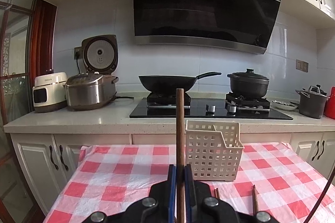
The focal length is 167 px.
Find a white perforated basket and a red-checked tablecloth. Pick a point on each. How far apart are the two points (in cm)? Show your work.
White perforated basket: at (212, 153), depth ≈ 39.9 cm
Red-checked tablecloth: at (116, 181), depth ≈ 41.4 cm
Difference across the image ≈ 26.3 cm
Depth difference = 41.4 - 39.9 = 1.5 cm
Straight-line distance = √(difference across the image² + depth difference²) = √(26.3² + 1.5²) = 26.3 cm
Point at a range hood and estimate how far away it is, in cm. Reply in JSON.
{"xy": [205, 0], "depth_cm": 73.8}
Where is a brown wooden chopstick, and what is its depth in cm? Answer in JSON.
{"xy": [180, 140], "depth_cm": 12.3}
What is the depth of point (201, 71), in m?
1.117
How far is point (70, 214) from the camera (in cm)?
27.6
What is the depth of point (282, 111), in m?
0.889
